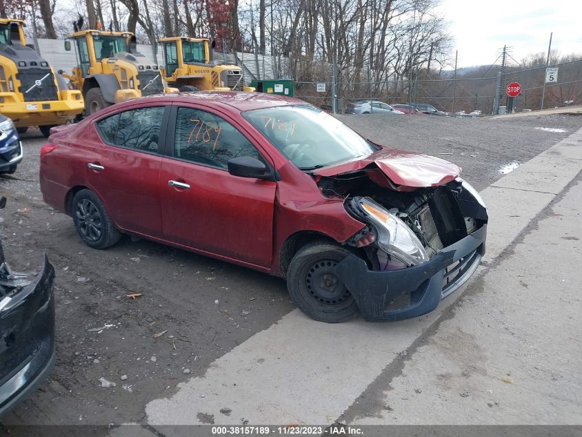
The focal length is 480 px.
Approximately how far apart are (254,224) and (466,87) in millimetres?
28921

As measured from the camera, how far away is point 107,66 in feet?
46.6

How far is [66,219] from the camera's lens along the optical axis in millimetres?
6166

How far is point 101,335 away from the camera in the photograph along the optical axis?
3626 mm

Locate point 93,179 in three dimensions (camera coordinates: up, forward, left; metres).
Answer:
(0.39, 4.88, 2.00)

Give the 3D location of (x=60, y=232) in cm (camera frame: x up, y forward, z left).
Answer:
(-17, 572, 273)

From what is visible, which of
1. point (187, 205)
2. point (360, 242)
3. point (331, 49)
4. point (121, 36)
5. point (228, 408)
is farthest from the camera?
point (331, 49)

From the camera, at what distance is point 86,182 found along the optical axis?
4948 mm

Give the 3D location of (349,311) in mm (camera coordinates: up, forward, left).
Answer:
(-717, 3717, -454)

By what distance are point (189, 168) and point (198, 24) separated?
3426 centimetres

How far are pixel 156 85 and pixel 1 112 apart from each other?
178 inches

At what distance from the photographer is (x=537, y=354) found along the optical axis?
3372mm

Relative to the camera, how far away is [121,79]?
13.8m

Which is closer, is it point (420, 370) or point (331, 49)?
point (420, 370)

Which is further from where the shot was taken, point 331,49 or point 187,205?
point 331,49

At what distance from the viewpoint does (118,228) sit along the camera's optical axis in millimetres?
4913

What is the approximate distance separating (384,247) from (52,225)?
4.45 m

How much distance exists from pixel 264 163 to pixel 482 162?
7.32 meters

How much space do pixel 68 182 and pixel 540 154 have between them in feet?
32.0

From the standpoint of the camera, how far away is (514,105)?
24.8 metres

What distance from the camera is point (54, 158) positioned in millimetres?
5244

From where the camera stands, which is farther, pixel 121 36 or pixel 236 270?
pixel 121 36

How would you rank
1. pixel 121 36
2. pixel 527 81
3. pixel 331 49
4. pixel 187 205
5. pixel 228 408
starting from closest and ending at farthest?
pixel 228 408 → pixel 187 205 → pixel 121 36 → pixel 527 81 → pixel 331 49
